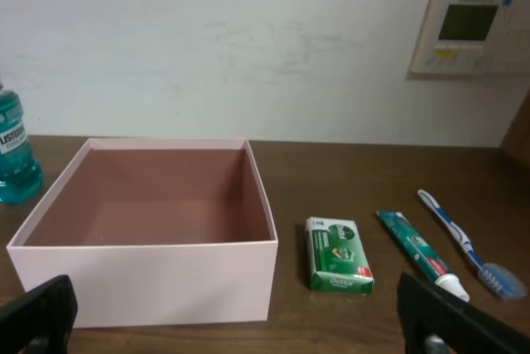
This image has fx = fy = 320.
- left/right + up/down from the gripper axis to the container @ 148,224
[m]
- left by 0.099 meters, down by 0.146 meters
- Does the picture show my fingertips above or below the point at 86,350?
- above
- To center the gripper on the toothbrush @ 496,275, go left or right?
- right
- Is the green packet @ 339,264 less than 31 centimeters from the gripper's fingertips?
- yes
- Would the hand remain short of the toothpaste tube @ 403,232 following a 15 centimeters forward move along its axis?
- yes
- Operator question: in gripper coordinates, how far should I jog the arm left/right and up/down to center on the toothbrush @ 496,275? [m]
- right by 0.266 meters, down by 0.150 meters
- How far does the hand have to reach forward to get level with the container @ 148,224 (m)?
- approx. 0.259 meters
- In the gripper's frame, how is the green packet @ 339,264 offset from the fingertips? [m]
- right by 0.106 meters, down by 0.132 meters, forward by 0.171 meters
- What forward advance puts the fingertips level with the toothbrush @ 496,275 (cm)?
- approx. 17.5 centimeters
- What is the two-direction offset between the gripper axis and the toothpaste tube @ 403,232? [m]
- right by 0.203 meters, down by 0.142 meters
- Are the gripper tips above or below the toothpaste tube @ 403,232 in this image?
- below
